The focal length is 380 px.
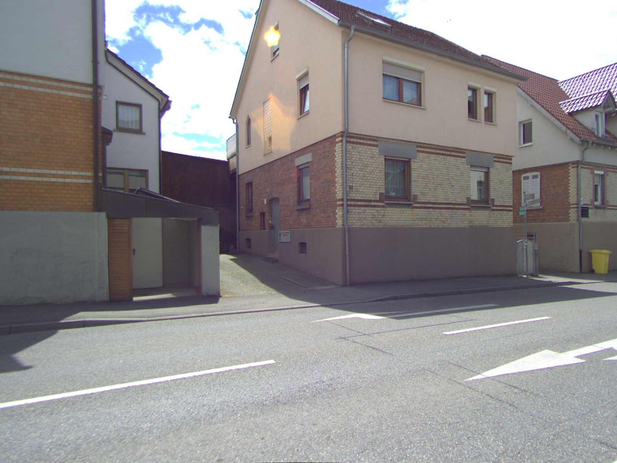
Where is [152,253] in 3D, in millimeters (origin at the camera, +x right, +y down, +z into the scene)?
(-4443, 592, 10728)

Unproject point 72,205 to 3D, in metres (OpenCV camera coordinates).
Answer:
(-5.00, -0.53, 7.95)

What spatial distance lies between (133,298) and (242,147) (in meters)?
11.3

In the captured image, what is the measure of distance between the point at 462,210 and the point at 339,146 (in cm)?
573

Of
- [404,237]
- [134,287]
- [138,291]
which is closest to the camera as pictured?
[138,291]

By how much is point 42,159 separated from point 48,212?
3.49 ft

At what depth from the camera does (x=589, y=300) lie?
30.7ft

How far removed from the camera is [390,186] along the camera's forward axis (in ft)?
42.8

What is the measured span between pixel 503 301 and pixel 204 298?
22.8 ft

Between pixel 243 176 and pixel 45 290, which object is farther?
pixel 243 176

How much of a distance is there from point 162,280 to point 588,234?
19683 millimetres

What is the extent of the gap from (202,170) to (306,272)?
1023cm

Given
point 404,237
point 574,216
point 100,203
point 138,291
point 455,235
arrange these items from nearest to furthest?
1. point 100,203
2. point 138,291
3. point 404,237
4. point 455,235
5. point 574,216

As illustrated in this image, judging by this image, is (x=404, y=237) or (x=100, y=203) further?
(x=404, y=237)

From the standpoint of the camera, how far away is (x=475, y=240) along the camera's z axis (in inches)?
572

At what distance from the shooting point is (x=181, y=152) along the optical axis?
19.4 meters

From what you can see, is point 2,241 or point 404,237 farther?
point 404,237

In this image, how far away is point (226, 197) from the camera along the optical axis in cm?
2060

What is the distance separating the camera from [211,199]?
66.4 feet

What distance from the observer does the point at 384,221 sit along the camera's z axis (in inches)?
486

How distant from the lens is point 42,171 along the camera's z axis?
7714 mm

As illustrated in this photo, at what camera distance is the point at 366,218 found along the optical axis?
1200 cm

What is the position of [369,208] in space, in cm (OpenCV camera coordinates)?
(192, -68, 1203)
